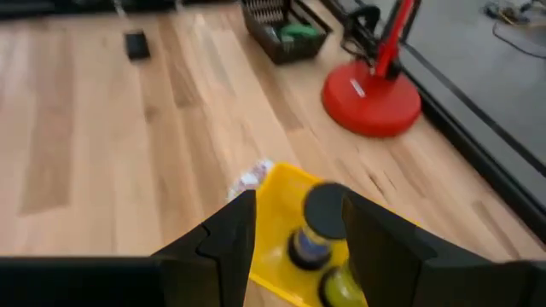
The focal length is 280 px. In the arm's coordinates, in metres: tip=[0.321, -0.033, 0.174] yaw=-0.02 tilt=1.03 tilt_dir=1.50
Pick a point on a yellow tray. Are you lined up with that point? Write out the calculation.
Yellow tray: pixel (291, 281)
Spot straight below the gripper: (271, 288)
Gap right in the image ≈ 0.023 m
Gap up in the image ≈ 0.016 m
Image right, in the arm's axes = (cos(yaw), sin(yaw)) = (cos(-0.02), sin(-0.02)) = (1.000, -0.020)
Image up, in the arm's axes = (-sin(yaw), cos(yaw)) = (0.020, 1.000)
Move = gap right * image right + gap up * image up = 0.023 * (1.000, -0.020) + 0.016 * (0.020, 1.000) = (0.023, 0.016) m
New position = tip + move = (0.321, -0.033) + (0.023, 0.016) = (0.344, -0.017) m
Distance to move = sqrt(0.023^2 + 0.016^2) = 0.028 m
Lined up (within 0.02 m)? 0.028 >= 0.02, so no
